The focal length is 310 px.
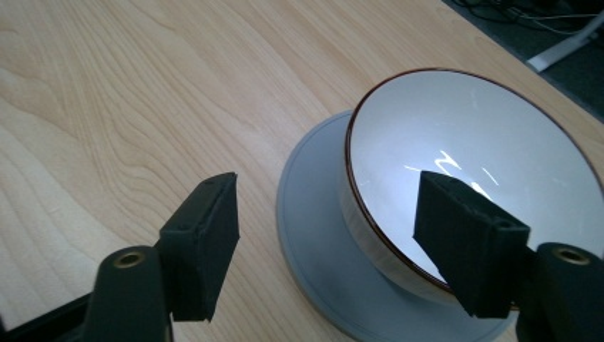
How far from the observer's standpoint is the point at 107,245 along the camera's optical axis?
0.16 metres

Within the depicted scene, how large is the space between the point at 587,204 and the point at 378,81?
15.5cm

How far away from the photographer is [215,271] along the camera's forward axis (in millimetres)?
77

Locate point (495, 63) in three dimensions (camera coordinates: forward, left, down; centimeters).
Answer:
(27.9, -17.6, -9.8)

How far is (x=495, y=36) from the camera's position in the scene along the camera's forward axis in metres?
1.49

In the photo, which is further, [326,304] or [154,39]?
[154,39]

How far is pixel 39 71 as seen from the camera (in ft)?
0.69

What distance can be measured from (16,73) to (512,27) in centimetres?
194.3

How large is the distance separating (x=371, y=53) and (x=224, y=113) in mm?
137

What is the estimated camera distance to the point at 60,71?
212 mm

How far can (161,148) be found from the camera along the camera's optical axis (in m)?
0.20

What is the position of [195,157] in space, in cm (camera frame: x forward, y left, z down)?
(19.6, 6.7, -0.8)

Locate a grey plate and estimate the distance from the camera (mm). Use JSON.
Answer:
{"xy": [314, 235], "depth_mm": 177}

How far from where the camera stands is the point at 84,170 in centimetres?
18.2

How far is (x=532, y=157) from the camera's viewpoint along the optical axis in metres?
0.16

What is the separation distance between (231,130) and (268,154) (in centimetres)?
3.1

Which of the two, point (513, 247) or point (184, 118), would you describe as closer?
point (513, 247)

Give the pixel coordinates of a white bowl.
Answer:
(472,143)

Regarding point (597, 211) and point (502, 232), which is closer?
point (502, 232)
